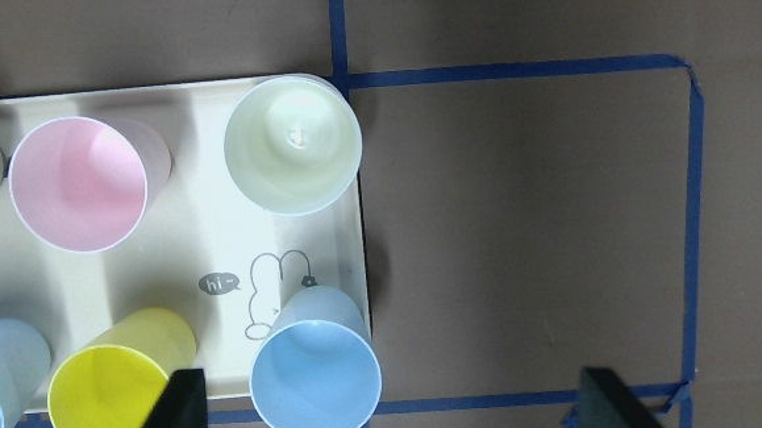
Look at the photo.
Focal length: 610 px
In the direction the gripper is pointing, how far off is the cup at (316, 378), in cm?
approximately 23.6cm
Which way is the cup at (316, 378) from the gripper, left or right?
left
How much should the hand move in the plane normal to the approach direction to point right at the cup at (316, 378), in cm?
left by 3.7cm and down by 11.6cm
